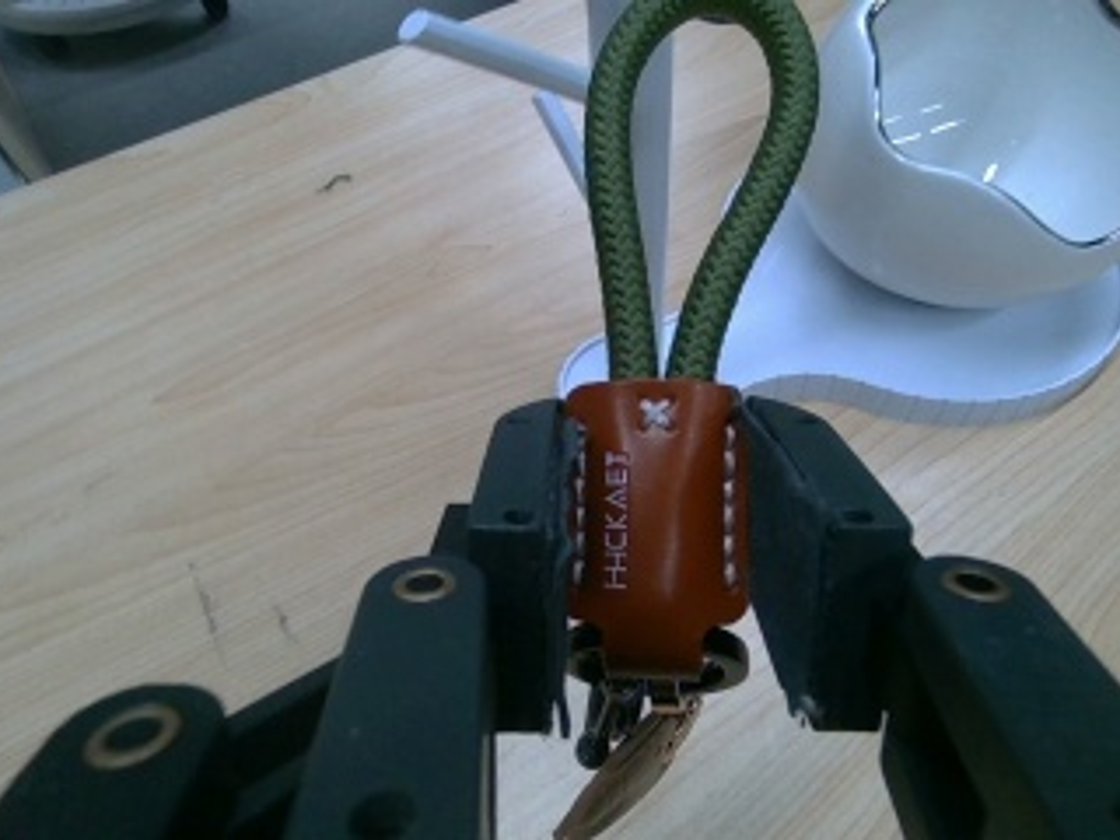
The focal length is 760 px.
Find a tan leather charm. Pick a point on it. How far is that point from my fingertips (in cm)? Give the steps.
Where the fingertips would meet: at (642, 470), depth ≈ 11.4 cm
Tan leather charm: at (663, 470), depth ≈ 9.2 cm
Ahead = object depth - fingertip depth = 9.2 - 11.4 = -2.2 cm
Right of the fingertips ≈ 0.1 cm
Down from the fingertips ≈ -0.1 cm
Total distance = √(ahead² + right² + down²) = √((-2.2)² + 0.1² + (-0.1)²) = 2.2 cm
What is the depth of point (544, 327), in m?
0.321
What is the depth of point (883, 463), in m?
0.277
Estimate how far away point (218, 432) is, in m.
0.295
